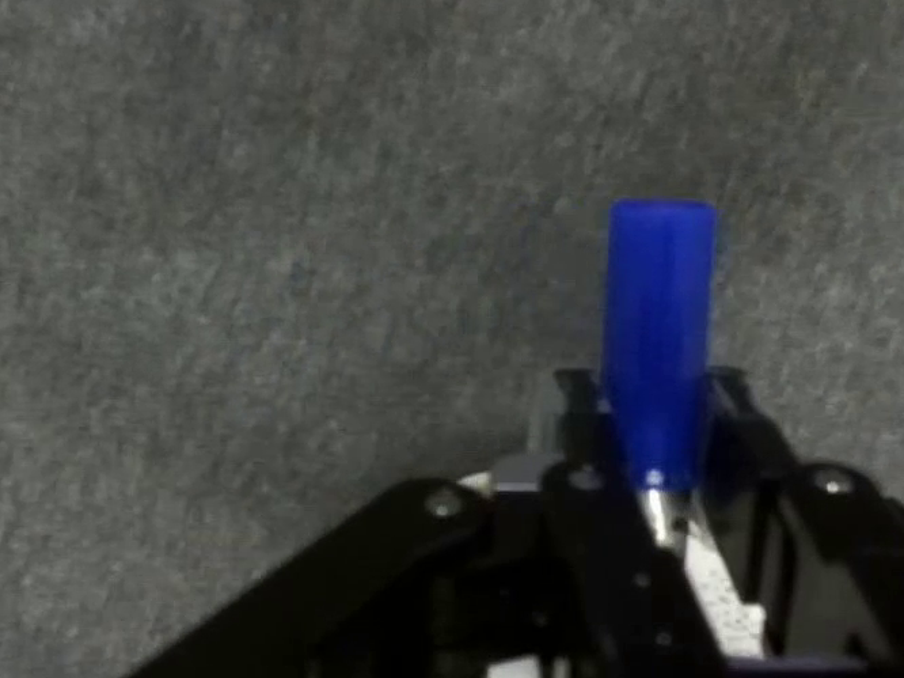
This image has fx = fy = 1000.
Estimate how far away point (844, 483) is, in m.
0.127
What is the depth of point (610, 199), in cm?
19.9
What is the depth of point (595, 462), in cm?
13.2
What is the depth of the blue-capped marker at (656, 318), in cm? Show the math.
True size ≈ 4.7 cm
Edge pixels: (648, 490), (663, 201)
Size in the image = √((663 - 648)² + (490 - 201)²) = 289 px
Depth = focal length × true size / size in the image = 1000 × 4.7 / 289 = 16.3 cm
